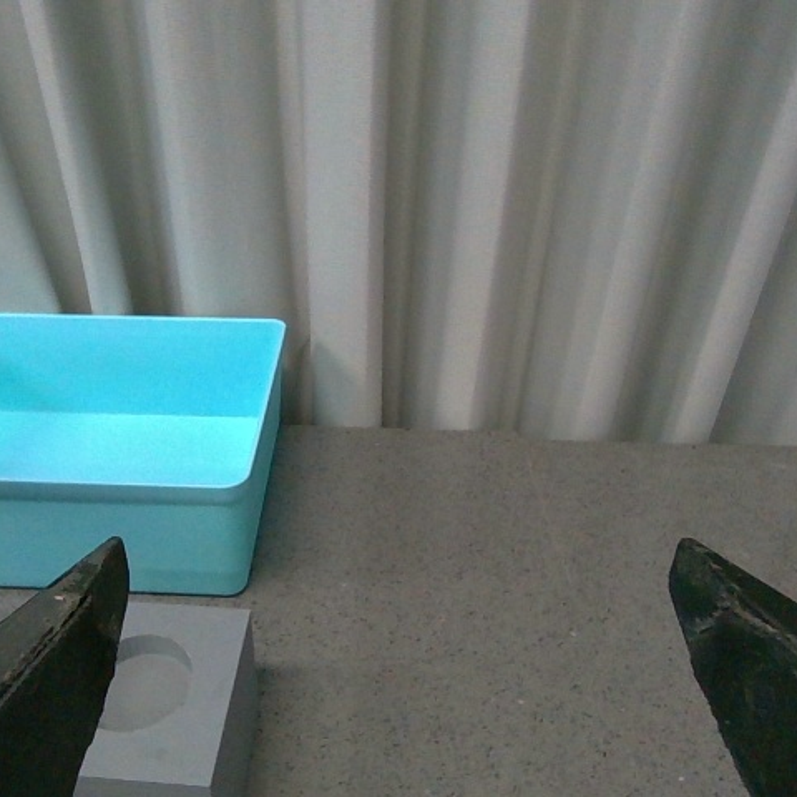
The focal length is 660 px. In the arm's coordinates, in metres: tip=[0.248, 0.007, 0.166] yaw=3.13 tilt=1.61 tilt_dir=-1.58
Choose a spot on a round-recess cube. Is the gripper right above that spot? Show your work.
Round-recess cube: at (170, 716)
Spot straight below the gripper: below the picture
Error right in the picture ≈ -0.081 m
Error up in the picture ≈ 0.107 m
Picture right, in the arm's axes = (cos(yaw), sin(yaw)) = (cos(3.13), sin(3.13)) = (-1.000, 0.012)
Picture up, in the arm's axes = (-sin(yaw), cos(yaw)) = (-0.012, -1.000)
Move = error right × picture right + error up × picture up = -0.081 × (-1.000, 0.012) + 0.107 × (-0.012, -1.000) = (0.080, -0.108) m
New position = tip + move = (0.248, 0.007) + (0.080, -0.108) = (0.328, -0.101) m
Length of the move = √(0.080² + (-0.108)²) = 0.134 m
Lined up (within 0.02 m)? 0.134 ≥ 0.02, so no
